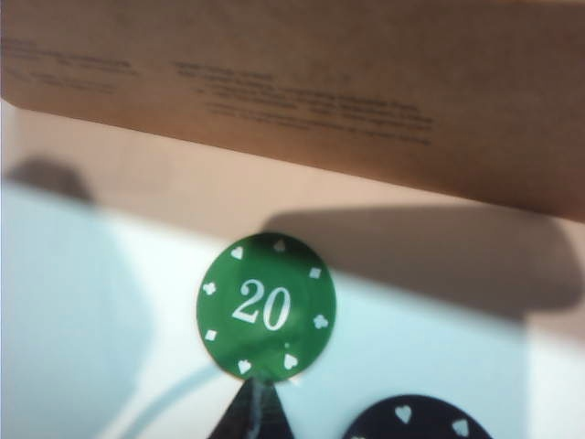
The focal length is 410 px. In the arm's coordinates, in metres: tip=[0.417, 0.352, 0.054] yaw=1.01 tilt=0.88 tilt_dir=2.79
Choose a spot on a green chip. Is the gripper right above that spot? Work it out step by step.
Green chip: at (267, 292)
Going straight down, the gripper lands at: (273, 377)
Gap right in the image ≈ -0.002 m
Gap up in the image ≈ 0.021 m
Image right, in the arm's axes = (cos(yaw), sin(yaw)) = (cos(1.01), sin(1.01)) = (0.532, 0.847)
Image up, in the arm's axes = (-sin(yaw), cos(yaw)) = (-0.847, 0.532)
Move = gap right × image right + gap up × image up = -0.002 × (0.532, 0.847) + 0.021 × (-0.847, 0.532) = (-0.019, 0.009) m
Goal = tip + move = (0.417, 0.352) + (-0.019, 0.009) = (0.398, 0.361) m
Distance to move = √((-0.019)² + 0.009²) = 0.021 m
Lined up (within 0.02 m)? 0.021 ≥ 0.02, so no
